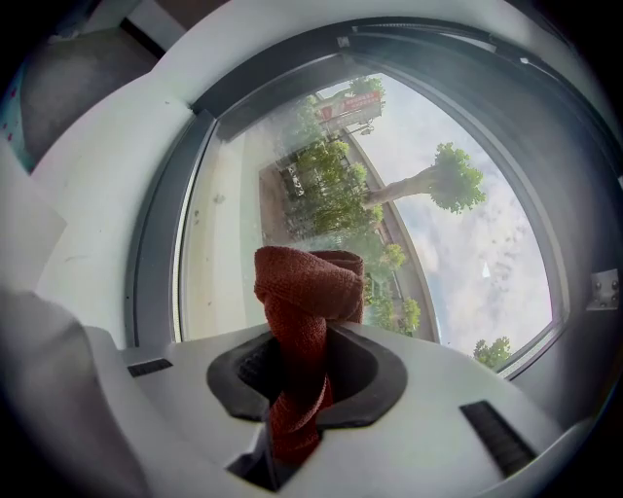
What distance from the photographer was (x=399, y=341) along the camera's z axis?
0.200ft

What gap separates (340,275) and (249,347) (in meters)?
0.063

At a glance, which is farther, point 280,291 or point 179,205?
point 179,205

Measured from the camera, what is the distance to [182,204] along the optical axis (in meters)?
0.292

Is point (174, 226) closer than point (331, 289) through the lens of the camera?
No

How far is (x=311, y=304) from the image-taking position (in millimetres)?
79

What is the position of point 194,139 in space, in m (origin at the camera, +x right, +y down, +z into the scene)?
(-0.382, -0.351, 0.351)

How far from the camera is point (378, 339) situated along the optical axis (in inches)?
2.58

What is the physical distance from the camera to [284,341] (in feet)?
0.248

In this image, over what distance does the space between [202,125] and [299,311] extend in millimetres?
701

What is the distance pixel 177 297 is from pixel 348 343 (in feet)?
1.069

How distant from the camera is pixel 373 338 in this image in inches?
2.64

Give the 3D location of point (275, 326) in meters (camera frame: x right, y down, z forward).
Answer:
(-0.019, 0.046, 0.077)

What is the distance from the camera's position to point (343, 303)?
0.084 meters

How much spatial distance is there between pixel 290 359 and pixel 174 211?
38.8cm

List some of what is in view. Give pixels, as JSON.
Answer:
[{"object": "window glass", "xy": [437, 252]}]

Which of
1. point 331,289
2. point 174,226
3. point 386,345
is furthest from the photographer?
point 174,226

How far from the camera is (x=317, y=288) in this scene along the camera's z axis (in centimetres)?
8.1
